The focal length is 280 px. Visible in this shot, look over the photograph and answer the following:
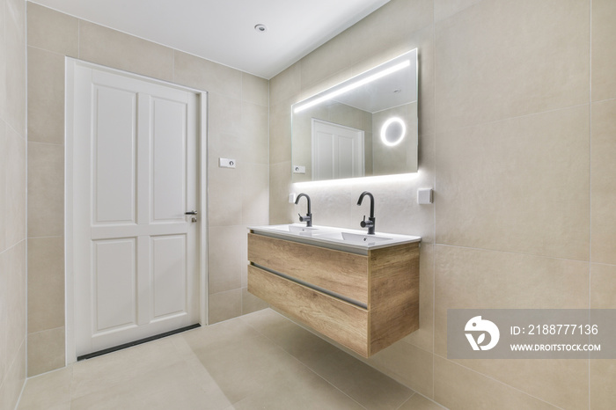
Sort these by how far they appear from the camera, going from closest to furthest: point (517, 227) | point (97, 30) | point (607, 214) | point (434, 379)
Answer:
point (607, 214) < point (517, 227) < point (434, 379) < point (97, 30)

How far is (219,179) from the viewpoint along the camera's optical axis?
8.68 feet

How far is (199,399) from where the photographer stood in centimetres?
161

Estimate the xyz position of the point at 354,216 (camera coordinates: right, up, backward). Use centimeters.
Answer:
(35, -9, -208)

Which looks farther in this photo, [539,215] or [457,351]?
[457,351]

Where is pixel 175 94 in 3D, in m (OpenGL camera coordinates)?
(-1.17, 0.98, -2.45)

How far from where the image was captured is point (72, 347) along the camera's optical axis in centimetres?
199

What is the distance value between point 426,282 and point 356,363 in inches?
33.0

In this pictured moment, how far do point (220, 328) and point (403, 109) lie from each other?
234cm

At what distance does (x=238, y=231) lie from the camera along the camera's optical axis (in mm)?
2785

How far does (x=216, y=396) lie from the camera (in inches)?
64.6

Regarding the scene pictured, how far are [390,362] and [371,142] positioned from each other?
146cm

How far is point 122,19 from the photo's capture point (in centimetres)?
201

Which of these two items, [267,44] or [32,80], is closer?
[32,80]

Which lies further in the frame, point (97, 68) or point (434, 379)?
point (97, 68)

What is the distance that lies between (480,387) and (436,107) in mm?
1498

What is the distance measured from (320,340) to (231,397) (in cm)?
87

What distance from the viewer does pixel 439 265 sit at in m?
1.57

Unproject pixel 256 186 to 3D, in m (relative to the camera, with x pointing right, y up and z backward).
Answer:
(-0.54, 0.19, -2.90)

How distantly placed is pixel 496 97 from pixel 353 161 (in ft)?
3.04

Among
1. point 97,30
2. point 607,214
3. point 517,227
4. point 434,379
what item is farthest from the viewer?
point 97,30

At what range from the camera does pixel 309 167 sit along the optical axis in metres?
2.46

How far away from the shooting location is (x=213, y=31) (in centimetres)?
213
